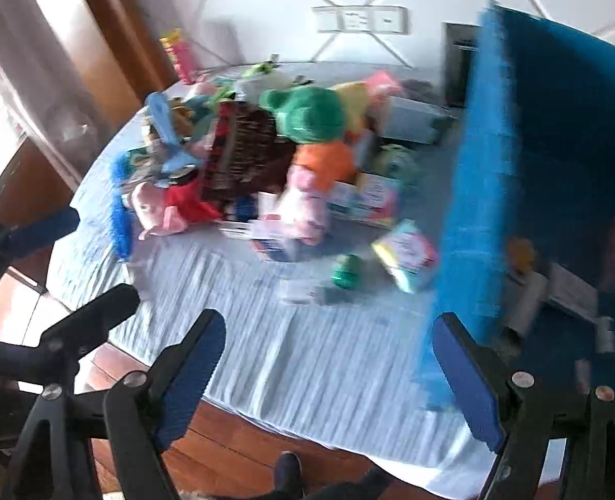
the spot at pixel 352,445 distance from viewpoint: 38.1 centimetres
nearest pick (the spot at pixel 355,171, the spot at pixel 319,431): the spot at pixel 319,431
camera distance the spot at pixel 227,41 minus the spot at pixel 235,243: 28.7 centimetres
